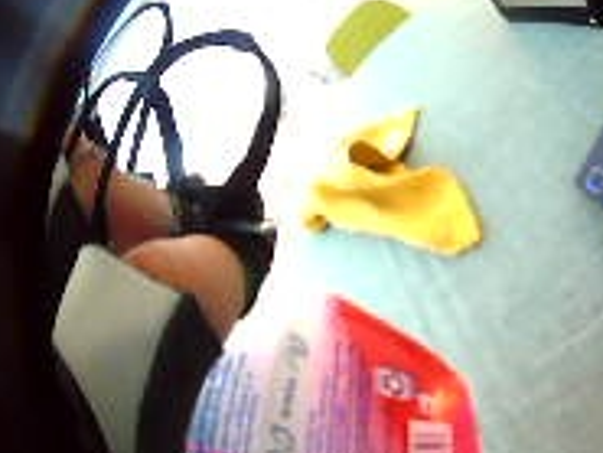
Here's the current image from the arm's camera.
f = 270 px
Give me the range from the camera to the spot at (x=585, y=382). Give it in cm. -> The depth is 5.8 cm.
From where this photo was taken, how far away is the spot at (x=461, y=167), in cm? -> About 17.8 cm from the camera.
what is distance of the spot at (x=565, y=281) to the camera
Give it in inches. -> I'd estimate 3.3 in.
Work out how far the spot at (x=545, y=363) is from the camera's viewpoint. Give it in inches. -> Looks like 3.2 in.
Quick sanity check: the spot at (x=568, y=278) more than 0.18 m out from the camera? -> no
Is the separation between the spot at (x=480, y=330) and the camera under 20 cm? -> yes
